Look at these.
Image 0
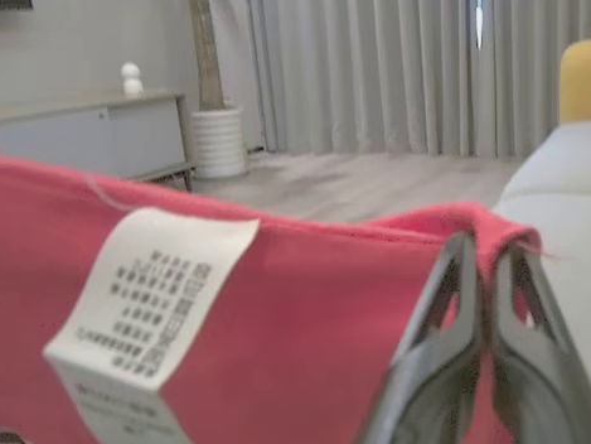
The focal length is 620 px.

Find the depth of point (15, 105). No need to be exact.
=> 9 ft
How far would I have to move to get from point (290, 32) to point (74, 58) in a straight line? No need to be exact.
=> 4 ft
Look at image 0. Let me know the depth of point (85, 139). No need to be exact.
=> 9 ft
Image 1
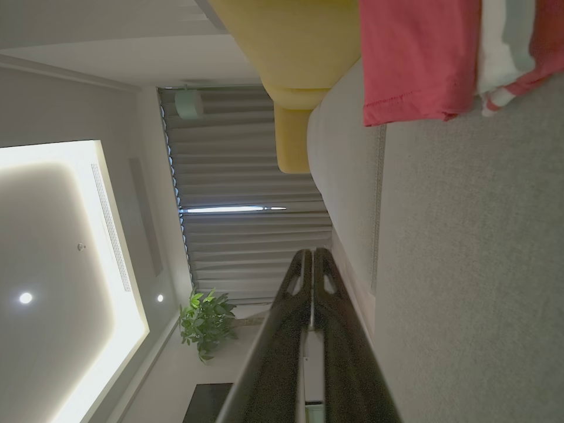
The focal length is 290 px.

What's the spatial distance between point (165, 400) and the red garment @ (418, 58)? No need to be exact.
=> 11 ft
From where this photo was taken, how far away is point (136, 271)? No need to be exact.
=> 11 ft
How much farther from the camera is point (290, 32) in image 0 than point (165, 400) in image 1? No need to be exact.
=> 4 ft
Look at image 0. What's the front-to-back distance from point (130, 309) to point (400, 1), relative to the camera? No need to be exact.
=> 11 ft
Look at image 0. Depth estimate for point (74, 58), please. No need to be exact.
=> 10 ft
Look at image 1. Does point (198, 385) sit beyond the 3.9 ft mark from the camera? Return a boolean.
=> True
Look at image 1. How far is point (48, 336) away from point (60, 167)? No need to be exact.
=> 5 ft
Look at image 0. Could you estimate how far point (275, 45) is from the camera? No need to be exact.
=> 13 ft
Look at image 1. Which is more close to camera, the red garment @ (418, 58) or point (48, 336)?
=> The red garment @ (418, 58)
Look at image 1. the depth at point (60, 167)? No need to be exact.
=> 8 ft
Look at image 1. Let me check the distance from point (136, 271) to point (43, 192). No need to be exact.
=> 4 ft
